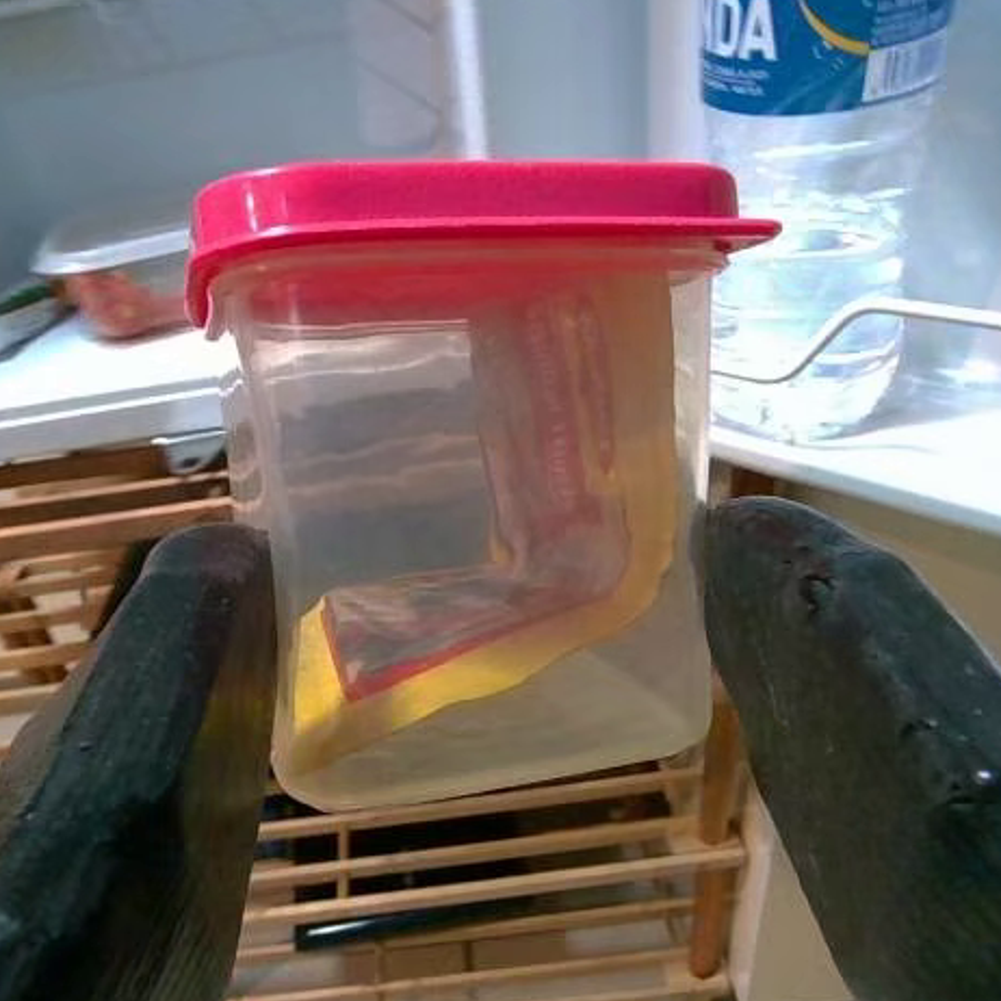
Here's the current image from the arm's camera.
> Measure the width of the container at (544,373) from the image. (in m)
0.058
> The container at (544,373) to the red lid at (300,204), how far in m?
0.034
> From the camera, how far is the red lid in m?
0.085
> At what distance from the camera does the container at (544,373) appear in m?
0.101
